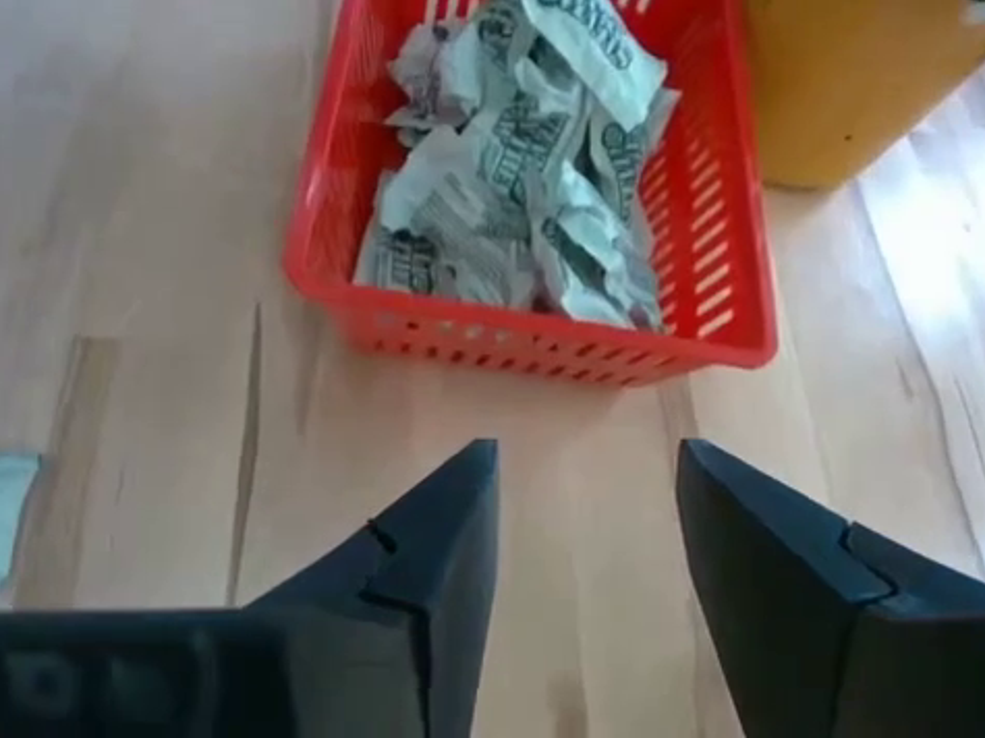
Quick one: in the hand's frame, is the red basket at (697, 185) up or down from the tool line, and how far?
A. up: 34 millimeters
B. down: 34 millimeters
A.
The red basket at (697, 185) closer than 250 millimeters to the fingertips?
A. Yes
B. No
A.
